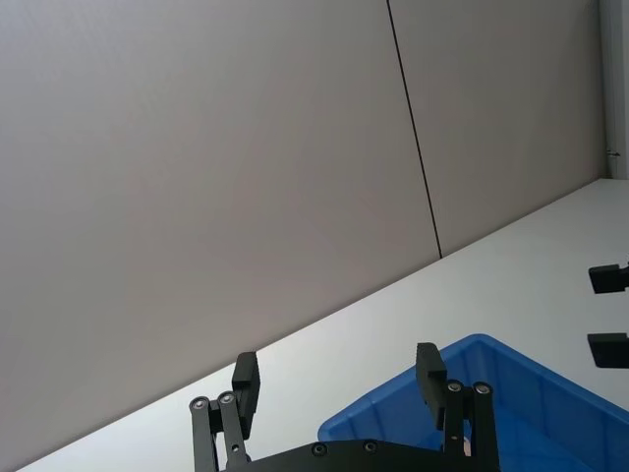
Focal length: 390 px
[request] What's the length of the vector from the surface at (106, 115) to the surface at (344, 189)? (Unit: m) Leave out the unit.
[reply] 0.327
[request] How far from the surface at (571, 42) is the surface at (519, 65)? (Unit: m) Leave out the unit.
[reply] 0.136
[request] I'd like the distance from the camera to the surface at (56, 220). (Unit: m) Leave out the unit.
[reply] 0.440
